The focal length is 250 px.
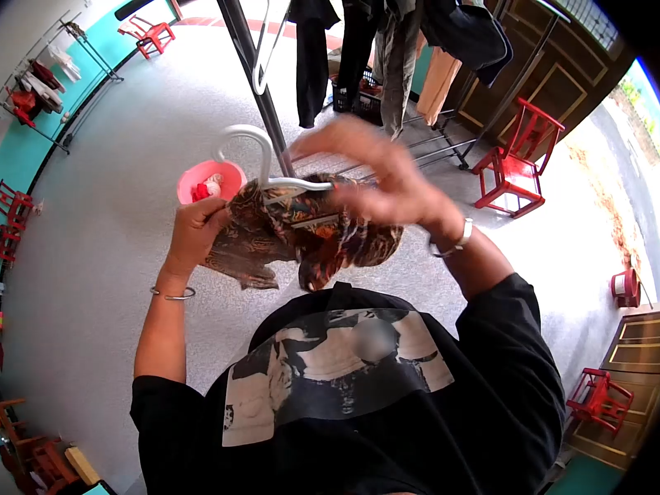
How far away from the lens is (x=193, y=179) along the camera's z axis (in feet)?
3.85

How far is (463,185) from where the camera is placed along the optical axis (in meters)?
1.54

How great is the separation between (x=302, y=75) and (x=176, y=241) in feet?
1.83

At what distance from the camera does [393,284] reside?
4.671 feet

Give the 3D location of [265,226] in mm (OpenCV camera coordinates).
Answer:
(-86, -28, 334)

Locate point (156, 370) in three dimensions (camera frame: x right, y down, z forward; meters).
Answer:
(-0.236, 0.170, 0.259)

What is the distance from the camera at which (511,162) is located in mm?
1191

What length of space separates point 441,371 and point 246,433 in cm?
18.5

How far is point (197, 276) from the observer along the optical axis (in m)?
1.41

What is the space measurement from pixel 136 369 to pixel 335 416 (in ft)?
0.96

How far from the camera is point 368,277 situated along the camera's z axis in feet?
4.67

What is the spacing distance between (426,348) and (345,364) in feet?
0.27

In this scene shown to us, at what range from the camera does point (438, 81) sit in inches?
29.56

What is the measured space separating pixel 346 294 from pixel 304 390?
0.679 feet

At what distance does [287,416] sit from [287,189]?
25.6 centimetres

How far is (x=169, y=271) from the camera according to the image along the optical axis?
27.9 cm

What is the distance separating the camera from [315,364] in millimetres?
235

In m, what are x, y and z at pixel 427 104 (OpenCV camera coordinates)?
(0.425, -0.600, 0.888)
